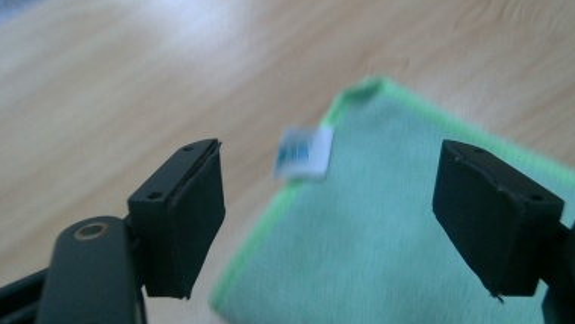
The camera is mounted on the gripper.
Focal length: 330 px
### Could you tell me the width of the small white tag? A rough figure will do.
Approx. 1 inch.

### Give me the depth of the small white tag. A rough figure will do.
Approx. 7 inches.

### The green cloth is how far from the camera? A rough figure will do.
Approx. 5 inches.

